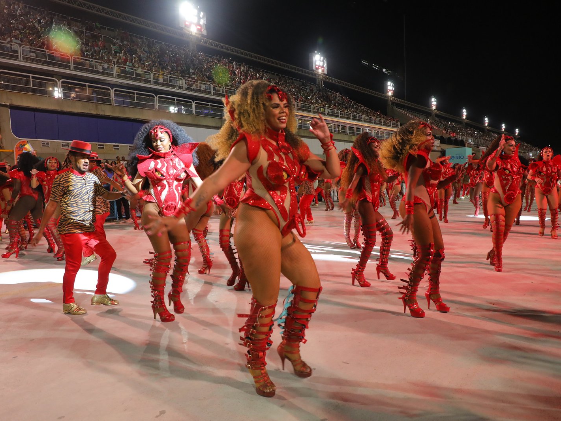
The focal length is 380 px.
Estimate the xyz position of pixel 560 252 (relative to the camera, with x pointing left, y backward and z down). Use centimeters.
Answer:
(-524, -693, 78)

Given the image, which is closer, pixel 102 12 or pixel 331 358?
pixel 331 358

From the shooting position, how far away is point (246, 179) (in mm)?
2643

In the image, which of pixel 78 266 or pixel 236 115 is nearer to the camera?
pixel 236 115

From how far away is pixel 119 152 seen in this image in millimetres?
20014

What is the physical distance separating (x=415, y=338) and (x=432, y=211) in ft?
5.00

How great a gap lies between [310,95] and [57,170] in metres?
29.8

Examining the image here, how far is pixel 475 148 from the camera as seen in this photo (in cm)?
4903

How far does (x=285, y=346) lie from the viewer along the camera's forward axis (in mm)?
2791

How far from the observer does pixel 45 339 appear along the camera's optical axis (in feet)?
11.9

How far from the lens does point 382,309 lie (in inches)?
164

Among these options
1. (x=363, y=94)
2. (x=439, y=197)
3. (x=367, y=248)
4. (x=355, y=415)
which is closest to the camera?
(x=355, y=415)

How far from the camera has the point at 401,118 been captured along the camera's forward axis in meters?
48.5

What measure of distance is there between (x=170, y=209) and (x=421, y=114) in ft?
187

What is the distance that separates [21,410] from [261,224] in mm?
1944

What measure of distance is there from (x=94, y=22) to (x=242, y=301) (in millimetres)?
26921

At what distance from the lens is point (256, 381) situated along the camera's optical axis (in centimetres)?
255

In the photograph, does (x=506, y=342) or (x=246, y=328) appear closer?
(x=246, y=328)

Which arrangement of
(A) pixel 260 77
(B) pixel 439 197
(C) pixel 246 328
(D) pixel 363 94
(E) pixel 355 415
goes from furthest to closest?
(D) pixel 363 94, (A) pixel 260 77, (B) pixel 439 197, (C) pixel 246 328, (E) pixel 355 415

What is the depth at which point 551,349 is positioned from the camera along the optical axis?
3.08 m

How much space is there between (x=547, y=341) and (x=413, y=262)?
1.32 metres

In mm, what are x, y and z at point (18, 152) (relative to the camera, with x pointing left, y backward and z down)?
(6505, -9556, -1441)

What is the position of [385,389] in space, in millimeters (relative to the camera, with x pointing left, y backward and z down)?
(-713, -2554, 1219)
